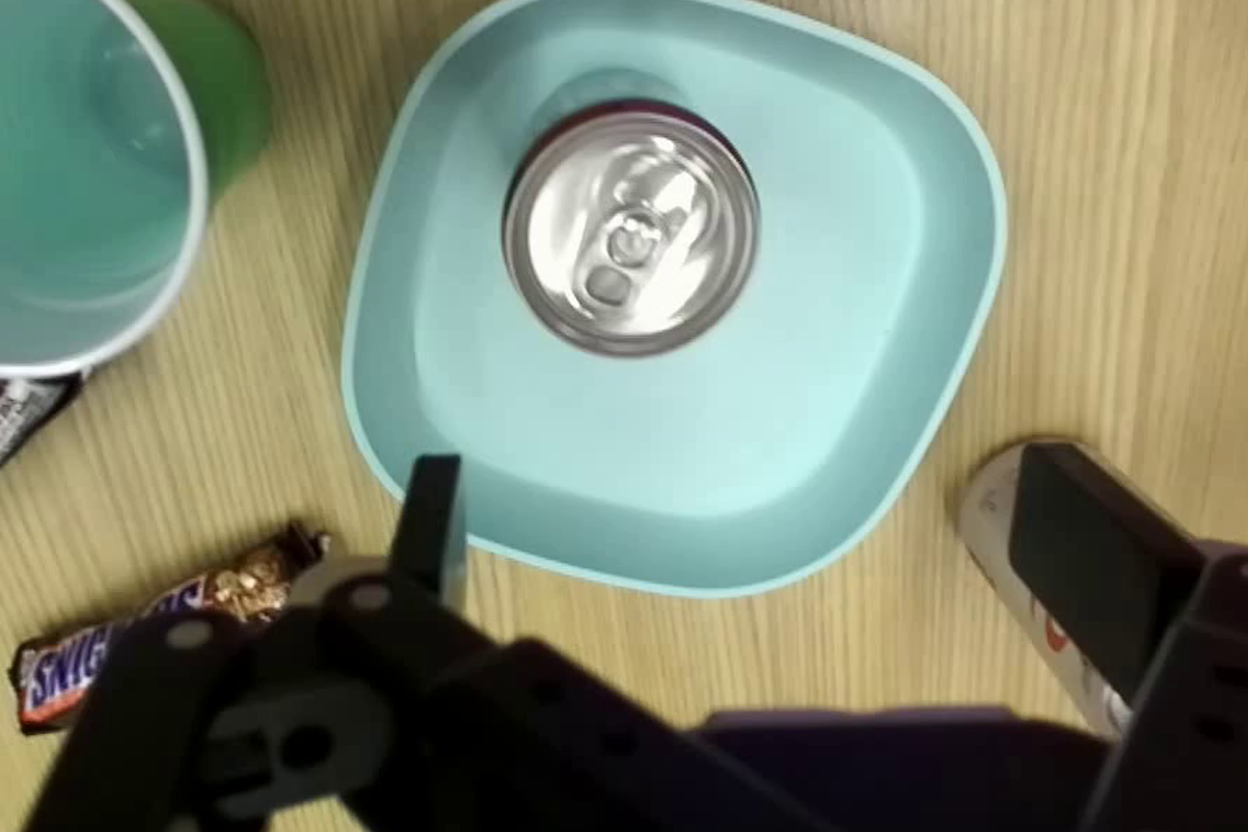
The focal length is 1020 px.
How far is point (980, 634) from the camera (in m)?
0.389
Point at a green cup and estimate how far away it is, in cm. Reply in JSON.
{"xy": [6, 103], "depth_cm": 27.4}
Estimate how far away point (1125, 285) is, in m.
0.335
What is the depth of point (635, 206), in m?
0.217
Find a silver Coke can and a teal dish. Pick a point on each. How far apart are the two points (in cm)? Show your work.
Silver Coke can: at (628, 219), depth ~ 21.8 cm
Teal dish: at (684, 472), depth ~ 36.0 cm
Difference across the image ~ 7.4 cm
Depth difference = 36.0 - 21.8 = 14.2 cm
Distance = sqrt(difference across the image**2 + depth difference**2) = sqrt(7.4**2 + 14.2**2) = 16.0 cm
